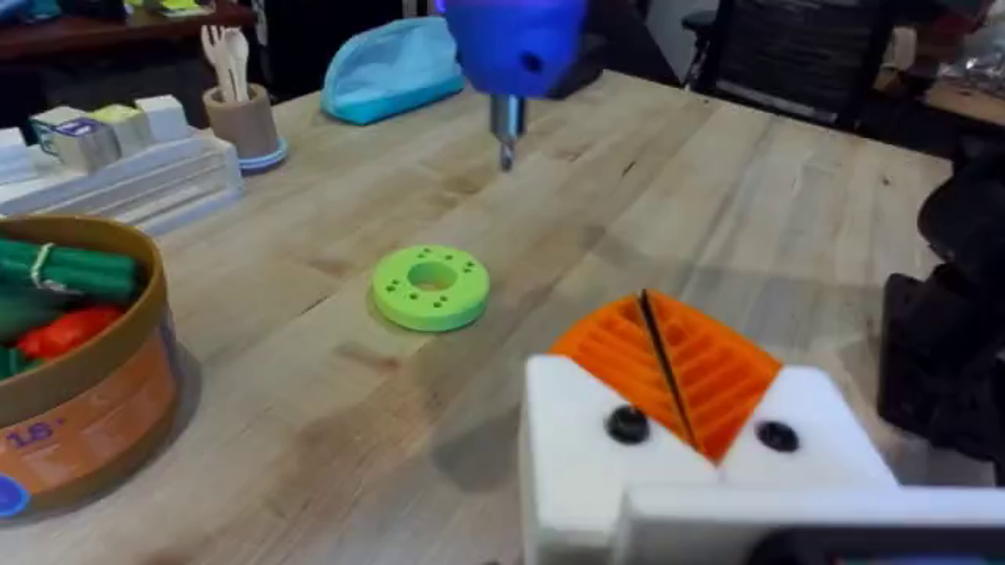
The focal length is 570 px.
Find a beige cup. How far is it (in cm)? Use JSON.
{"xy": [242, 123], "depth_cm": 54.3}
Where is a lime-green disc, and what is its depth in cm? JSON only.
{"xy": [431, 280], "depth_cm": 45.4}
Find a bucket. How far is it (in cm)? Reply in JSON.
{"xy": [88, 407], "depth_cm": 25.6}
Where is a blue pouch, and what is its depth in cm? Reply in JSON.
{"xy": [393, 69], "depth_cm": 70.5}
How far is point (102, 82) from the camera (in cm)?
167.1
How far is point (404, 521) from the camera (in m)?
0.298
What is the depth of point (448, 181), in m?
0.601
